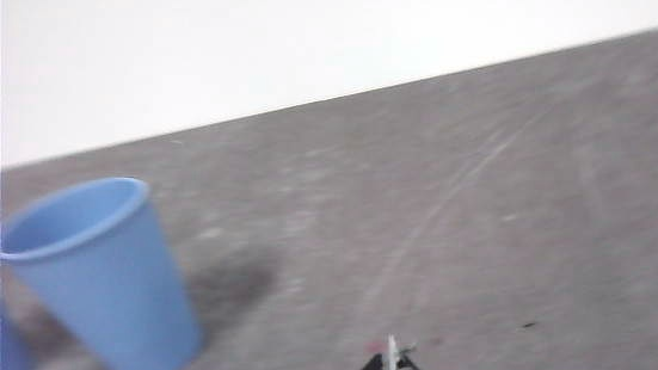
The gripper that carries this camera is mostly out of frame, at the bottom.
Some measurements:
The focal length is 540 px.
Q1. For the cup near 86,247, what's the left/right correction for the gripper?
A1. Left 15.2 cm

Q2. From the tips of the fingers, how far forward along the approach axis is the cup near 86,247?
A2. 14.0 cm

